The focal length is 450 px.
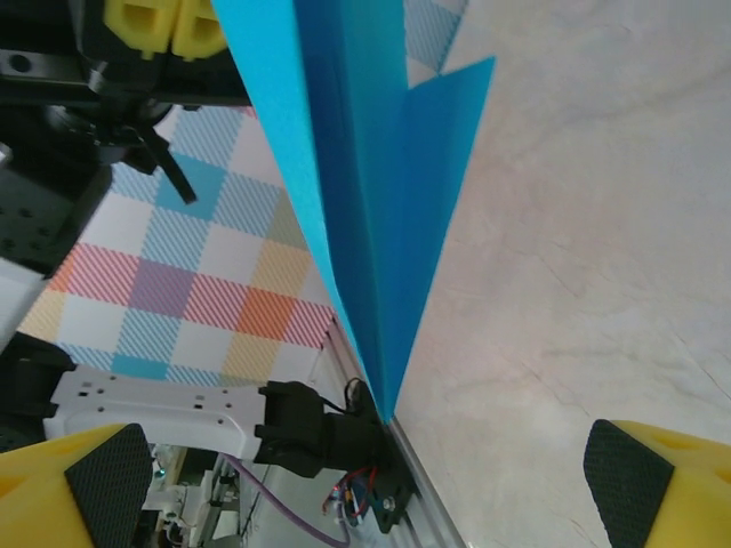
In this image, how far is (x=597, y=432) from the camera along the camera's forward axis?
89mm

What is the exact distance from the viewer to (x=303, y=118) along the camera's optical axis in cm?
9.5

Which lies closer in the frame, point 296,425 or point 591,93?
point 591,93

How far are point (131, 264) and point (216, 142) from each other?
0.754 feet

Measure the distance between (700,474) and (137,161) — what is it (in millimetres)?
283

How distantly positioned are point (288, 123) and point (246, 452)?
0.422 metres

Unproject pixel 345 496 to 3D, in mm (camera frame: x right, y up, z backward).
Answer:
(-17, -262, -529)

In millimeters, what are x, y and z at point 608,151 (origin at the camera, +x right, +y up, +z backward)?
(186, 94, -335)

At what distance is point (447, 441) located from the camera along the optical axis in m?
0.418

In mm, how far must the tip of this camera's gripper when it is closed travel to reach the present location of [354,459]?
442

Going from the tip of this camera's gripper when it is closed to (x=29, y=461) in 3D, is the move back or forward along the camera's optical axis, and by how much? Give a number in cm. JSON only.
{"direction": "back", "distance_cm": 1.9}

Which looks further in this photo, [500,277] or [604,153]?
[500,277]

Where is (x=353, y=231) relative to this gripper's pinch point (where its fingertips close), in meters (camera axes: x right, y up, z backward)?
(-0.003, 0.046, -0.013)

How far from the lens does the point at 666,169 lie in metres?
0.287

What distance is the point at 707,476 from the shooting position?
2.62 inches

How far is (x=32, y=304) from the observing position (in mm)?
308

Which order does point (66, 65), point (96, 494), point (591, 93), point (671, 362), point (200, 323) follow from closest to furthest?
point (96, 494) → point (66, 65) → point (671, 362) → point (591, 93) → point (200, 323)

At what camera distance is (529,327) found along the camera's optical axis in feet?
1.184

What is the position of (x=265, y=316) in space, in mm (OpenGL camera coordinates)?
(-165, -72, -782)

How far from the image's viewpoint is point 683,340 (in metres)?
0.249

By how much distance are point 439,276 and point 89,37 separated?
42.2 centimetres

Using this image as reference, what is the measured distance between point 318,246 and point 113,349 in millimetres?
743

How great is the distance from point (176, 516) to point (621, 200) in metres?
1.389

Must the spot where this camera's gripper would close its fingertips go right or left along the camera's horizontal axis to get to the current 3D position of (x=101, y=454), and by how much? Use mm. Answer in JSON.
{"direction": "left", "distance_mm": 47}

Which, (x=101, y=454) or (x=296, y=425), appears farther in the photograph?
(x=296, y=425)

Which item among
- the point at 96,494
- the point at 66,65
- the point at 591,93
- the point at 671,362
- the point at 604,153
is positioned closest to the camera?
the point at 96,494

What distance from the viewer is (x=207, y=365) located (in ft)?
2.567
